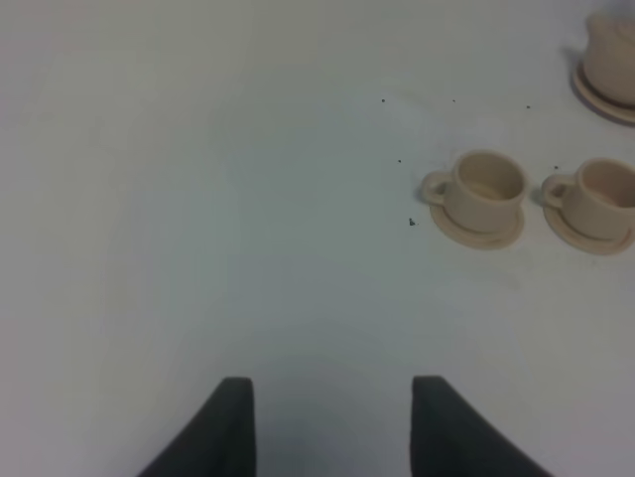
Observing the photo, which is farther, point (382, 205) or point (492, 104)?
point (492, 104)

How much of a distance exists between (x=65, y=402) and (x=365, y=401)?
18.0 cm

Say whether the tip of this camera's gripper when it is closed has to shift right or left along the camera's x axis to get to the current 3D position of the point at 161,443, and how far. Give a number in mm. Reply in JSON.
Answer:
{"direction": "left", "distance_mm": 97}

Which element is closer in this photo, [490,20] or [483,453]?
[483,453]

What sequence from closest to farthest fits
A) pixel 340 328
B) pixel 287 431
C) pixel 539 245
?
pixel 287 431 → pixel 340 328 → pixel 539 245

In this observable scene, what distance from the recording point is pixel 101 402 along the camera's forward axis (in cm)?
36.4

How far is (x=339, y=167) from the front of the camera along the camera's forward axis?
1.668ft

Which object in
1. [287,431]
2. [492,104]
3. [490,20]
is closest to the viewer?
[287,431]

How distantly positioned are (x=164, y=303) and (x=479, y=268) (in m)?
0.229

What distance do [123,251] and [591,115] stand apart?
1.455ft

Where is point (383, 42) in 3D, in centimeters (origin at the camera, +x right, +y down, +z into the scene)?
(6.3, -20.8, 62.9)

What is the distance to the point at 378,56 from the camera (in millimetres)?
613

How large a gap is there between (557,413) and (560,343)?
0.175ft

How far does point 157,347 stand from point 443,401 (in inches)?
12.29

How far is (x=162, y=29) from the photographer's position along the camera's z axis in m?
0.610

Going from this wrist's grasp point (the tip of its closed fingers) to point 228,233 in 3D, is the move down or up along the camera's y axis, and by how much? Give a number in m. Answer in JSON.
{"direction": "up", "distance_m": 0.037}

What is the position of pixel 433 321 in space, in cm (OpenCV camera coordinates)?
(7.6, 5.5, 41.7)

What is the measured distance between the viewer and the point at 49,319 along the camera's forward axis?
1.302ft

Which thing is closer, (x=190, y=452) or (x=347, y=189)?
(x=190, y=452)

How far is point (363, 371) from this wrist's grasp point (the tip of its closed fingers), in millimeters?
271

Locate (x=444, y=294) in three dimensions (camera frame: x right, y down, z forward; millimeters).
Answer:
(88, 38, 433)

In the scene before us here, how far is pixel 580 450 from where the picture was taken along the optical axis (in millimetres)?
365

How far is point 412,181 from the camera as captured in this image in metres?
0.505

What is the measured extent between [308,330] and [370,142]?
0.201 m

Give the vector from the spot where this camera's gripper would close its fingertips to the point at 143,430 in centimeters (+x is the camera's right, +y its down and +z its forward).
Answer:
(-10.9, 8.0, 23.2)

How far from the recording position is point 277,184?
19.29 inches

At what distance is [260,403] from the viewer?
0.369 meters
